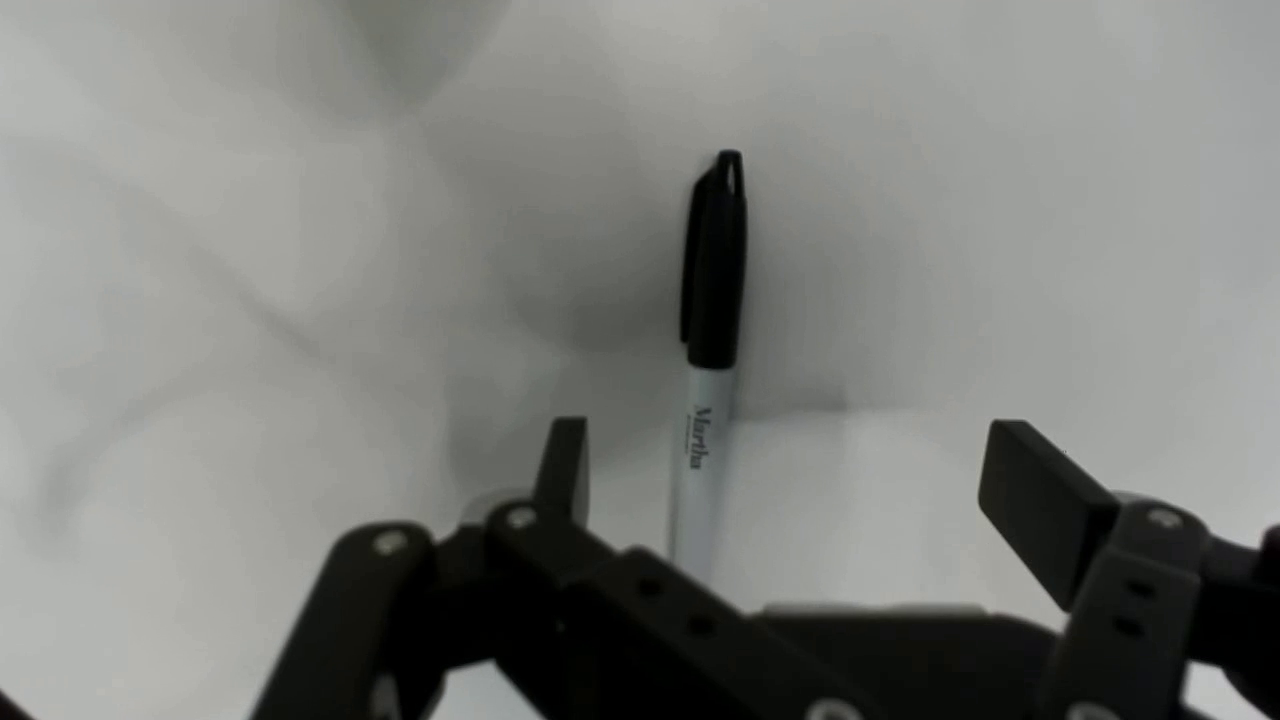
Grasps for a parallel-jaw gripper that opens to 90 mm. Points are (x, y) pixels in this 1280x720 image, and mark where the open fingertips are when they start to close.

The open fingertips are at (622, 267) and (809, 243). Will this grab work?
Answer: Yes

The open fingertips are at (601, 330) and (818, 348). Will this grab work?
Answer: Yes

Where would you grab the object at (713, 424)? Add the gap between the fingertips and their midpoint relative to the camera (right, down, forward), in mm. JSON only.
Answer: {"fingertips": [[644, 356], [775, 360]], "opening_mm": 36, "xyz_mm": [18, -1, 200]}

